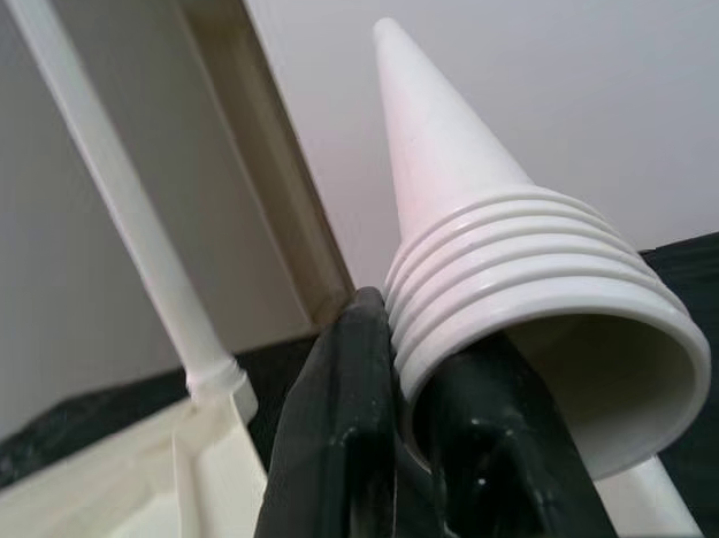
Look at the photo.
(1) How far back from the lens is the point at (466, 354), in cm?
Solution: 6.1 centimetres
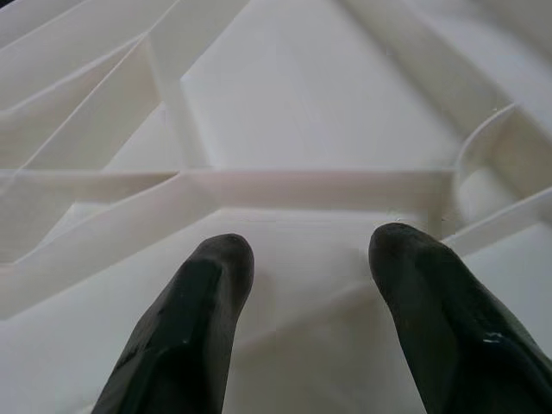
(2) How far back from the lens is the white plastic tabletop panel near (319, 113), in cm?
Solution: 14.8 centimetres
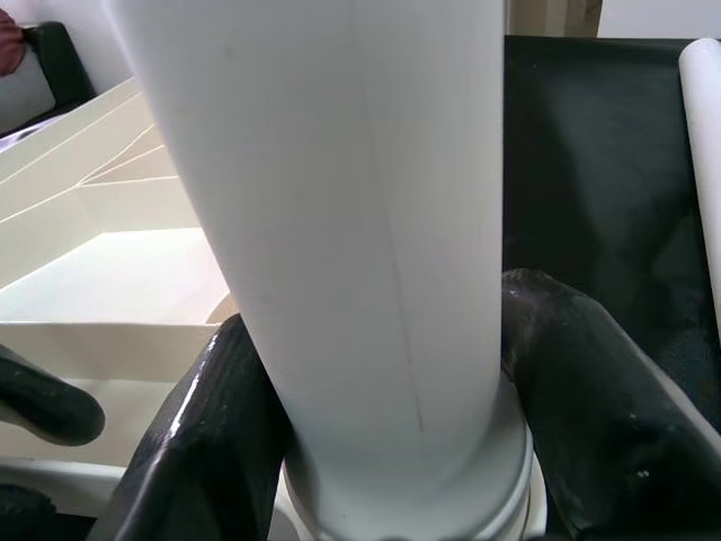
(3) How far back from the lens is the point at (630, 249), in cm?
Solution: 24.5 centimetres
